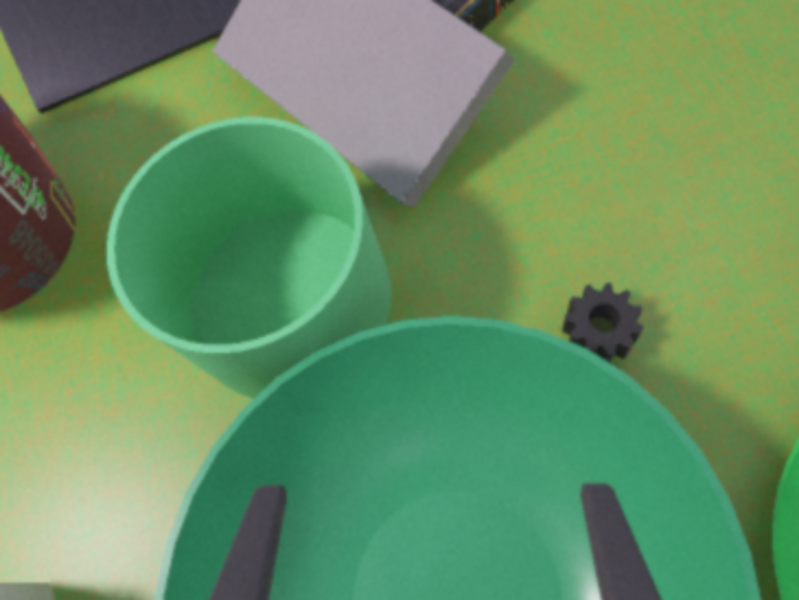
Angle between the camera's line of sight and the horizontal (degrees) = 68
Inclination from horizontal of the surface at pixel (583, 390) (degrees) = 63
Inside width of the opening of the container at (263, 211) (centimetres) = 9.1
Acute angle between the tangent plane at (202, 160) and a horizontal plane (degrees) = 90
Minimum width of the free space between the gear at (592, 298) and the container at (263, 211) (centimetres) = 7.7
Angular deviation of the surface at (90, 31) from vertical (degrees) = 71
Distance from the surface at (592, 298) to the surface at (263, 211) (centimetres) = 15.9
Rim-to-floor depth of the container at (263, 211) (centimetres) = 7.2
